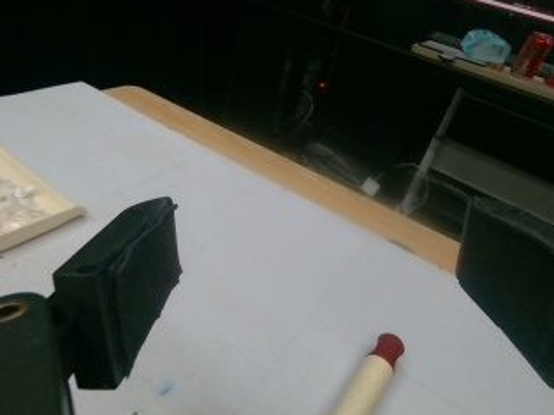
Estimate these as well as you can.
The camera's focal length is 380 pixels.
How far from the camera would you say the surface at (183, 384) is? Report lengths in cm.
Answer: About 25.7 centimeters.
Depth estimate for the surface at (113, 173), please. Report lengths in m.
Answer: About 0.436 meters.
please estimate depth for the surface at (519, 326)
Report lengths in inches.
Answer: About 3.1 inches.
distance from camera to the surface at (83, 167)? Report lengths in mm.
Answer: About 433 millimeters.
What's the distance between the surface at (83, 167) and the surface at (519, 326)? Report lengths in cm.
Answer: About 45.0 centimeters.
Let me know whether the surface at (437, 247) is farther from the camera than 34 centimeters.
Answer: Yep.
